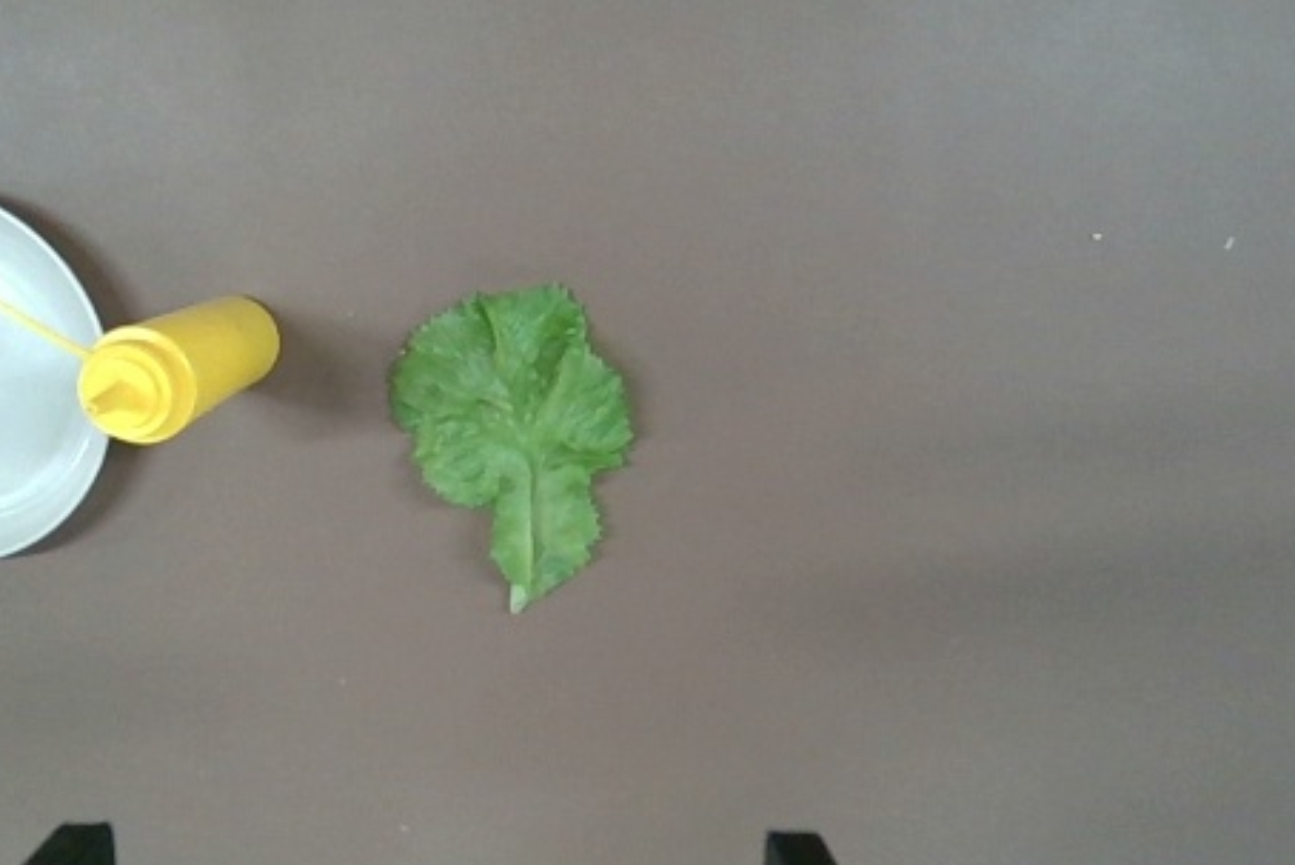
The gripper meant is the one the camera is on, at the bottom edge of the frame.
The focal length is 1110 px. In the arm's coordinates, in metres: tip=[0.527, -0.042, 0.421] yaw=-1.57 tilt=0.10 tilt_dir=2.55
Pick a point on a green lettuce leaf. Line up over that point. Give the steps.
Green lettuce leaf: at (512, 409)
Where the gripper would land: (538, 416)
Gap right in the picture ~ -0.013 m
Gap up in the picture ~ 0.003 m
Picture right, in the arm's axes = (cos(yaw), sin(yaw)) = (cos(-1.57), sin(-1.57)) = (0.001, -1.000)
Picture up, in the arm's axes = (-sin(yaw), cos(yaw)) = (1.000, 0.001)
Move = gap right * picture right + gap up * picture up = -0.013 * (0.001, -1.000) + 0.003 * (1.000, 0.001) = (0.003, 0.013) m
Goal = tip + move = (0.527, -0.042) + (0.003, 0.013) = (0.530, -0.029) m
Length of the move = sqrt(0.003**2 + 0.013**2) = 0.013 m
Lined up before moving (within 0.02 m)? 0.013 < 0.02, so yes
